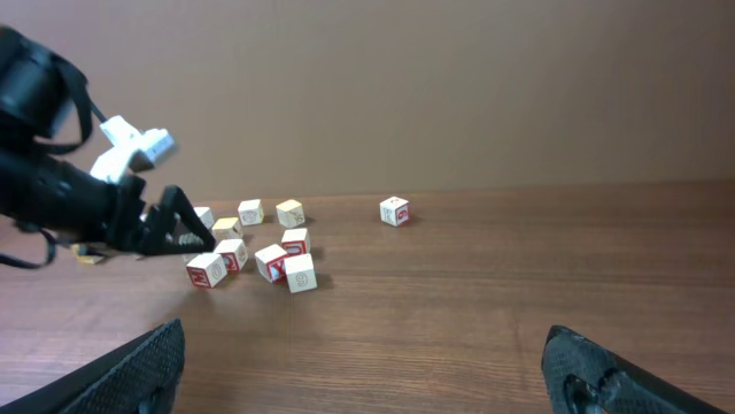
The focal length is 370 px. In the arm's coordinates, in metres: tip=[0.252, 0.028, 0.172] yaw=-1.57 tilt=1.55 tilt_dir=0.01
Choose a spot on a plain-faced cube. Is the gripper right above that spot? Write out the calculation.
Plain-faced cube: pixel (269, 257)
Going straight down, the gripper lands: below the image
Offset right in the image ≈ -0.130 m
Offset up in the image ≈ 0.297 m
Image right, in the arm's axes = (cos(yaw), sin(yaw)) = (cos(-1.57), sin(-1.57)) = (0.001, -1.000)
Image up, in the arm's axes = (-sin(yaw), cos(yaw)) = (1.000, 0.001)
Move = offset right × image right + offset up × image up = -0.130 × (0.001, -1.000) + 0.297 × (1.000, 0.001) = (0.297, 0.130) m
Target = tip + move = (0.252, 0.028) + (0.297, 0.130) = (0.549, 0.158) m
Distance to move = √(0.297² + 0.130²) = 0.324 m
Lined up (within 0.02 m)? 0.324 ≥ 0.02, so no
